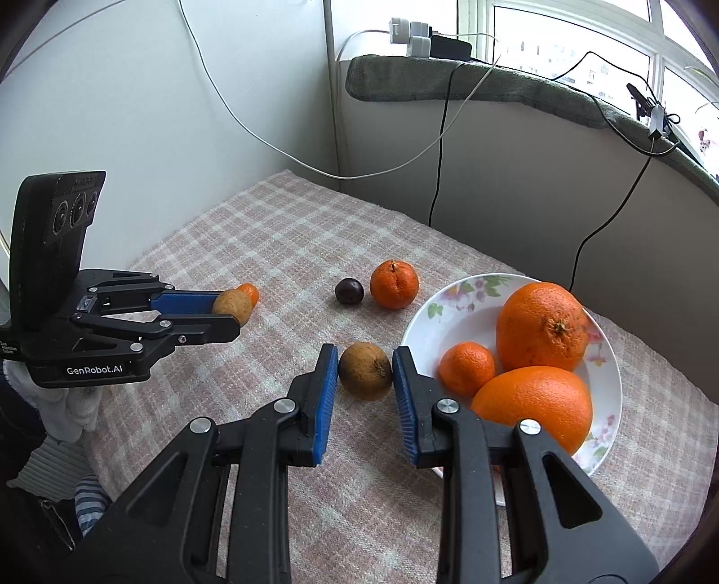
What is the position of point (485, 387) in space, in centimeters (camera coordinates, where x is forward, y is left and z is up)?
(14.0, -7.1, -5.9)

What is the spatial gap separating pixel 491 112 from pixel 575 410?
0.35 m

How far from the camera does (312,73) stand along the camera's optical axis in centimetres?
39.2

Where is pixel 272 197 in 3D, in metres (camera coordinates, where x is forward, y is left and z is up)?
(0.392, 0.135, 0.132)

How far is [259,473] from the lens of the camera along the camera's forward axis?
0.05 meters

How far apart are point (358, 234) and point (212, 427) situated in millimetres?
267

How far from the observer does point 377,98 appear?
39.2 cm

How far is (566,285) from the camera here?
334mm

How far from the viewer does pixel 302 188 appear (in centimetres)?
40.2

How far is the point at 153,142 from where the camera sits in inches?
10.30

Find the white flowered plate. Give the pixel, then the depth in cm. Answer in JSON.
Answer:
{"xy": [418, 324], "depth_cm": 18.8}

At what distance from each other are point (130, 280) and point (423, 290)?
0.25 metres

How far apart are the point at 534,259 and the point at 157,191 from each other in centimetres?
56.7

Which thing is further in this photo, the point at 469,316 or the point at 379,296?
the point at 379,296

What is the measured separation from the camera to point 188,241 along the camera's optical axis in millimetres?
330

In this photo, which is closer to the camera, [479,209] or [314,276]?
[314,276]

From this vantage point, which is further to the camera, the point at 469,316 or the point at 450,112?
the point at 450,112

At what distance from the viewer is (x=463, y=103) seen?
11.35 inches
